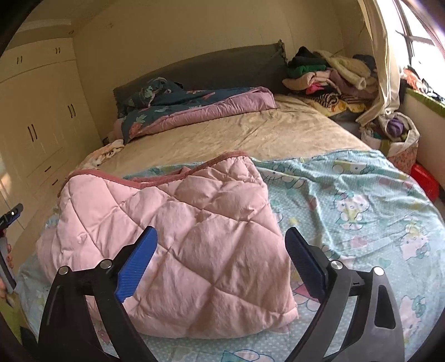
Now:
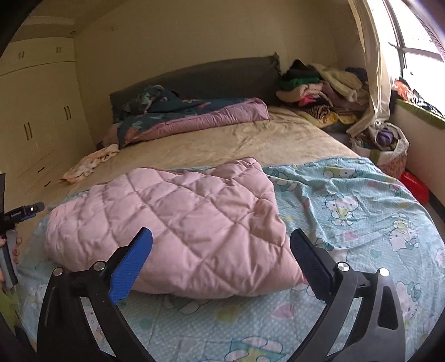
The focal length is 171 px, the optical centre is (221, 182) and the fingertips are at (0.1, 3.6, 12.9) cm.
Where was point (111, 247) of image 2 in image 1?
[113, 251]
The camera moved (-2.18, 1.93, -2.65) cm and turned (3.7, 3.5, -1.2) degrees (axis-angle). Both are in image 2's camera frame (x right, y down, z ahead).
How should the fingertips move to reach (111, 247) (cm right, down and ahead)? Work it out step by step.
Same point in image 1: (113, 251)
Lens distortion: too large to triangulate
Depth by eye ~ 19.4 cm
Right of the camera ~ -15.7 cm
Down from the camera ~ 9.3 cm
From the fingertips = (right, down, depth) - fingertips = (-15.7, 9.3, 19.4) - (0.1, 3.6, 12.9) = (-15.8, 5.7, 6.5) cm
Between the fingers? no
